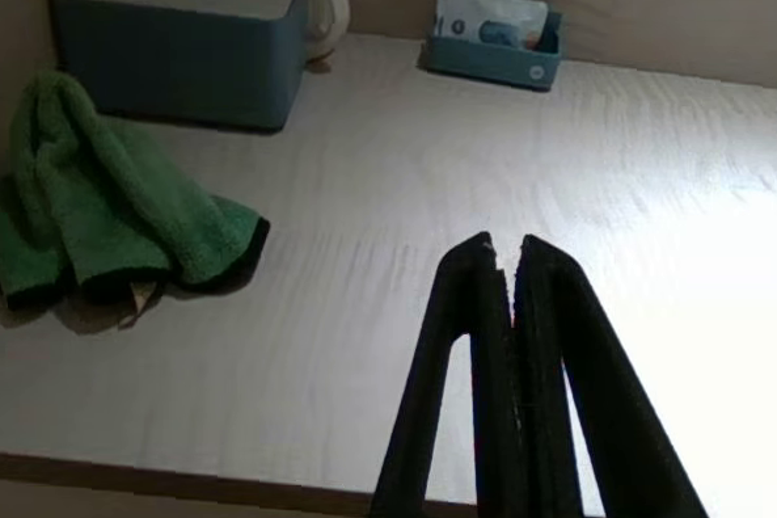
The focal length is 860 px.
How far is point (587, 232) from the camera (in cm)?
59.1
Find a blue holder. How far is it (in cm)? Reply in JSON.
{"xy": [482, 60], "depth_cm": 74.3}
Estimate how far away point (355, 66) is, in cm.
75.3
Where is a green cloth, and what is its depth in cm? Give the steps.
Pixel: (104, 222)
Opposite edges: (50, 299), (160, 150)
Span in pixels = √((160 − 50)² + (299 − 150)²) = 185 px
Real span ≈ 10.4 cm
Distance from the camera = focal length × real span / span in pixels = 860 × 10.4 / 185 = 48.3 cm
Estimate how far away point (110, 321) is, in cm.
46.6
